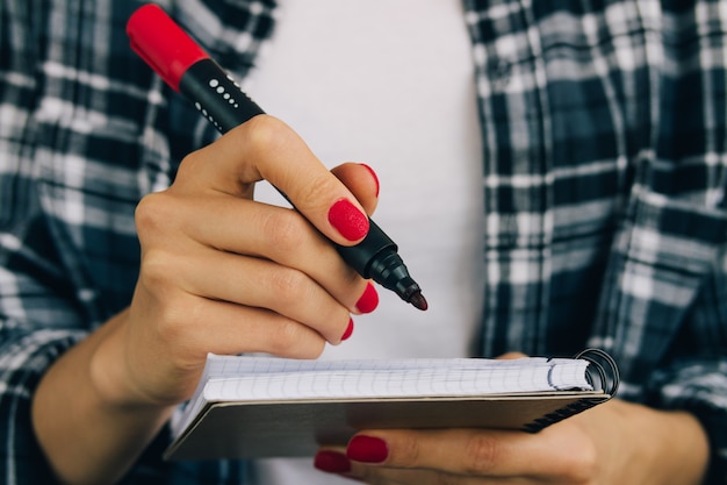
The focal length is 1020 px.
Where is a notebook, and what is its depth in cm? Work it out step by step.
Position in the image: (374, 398)
Edges: (172, 422), (618, 377)
Apparent size = sqrt((618 - 172)^2 + (422 - 377)^2) = 448 px
Physical size: about 14.4 cm
Depth = focal length * physical size / apparent size = 1020 * 14.4 / 448 = 32.8 cm
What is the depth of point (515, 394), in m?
0.320
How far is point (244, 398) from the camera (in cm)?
31.9
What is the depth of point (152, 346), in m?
0.375
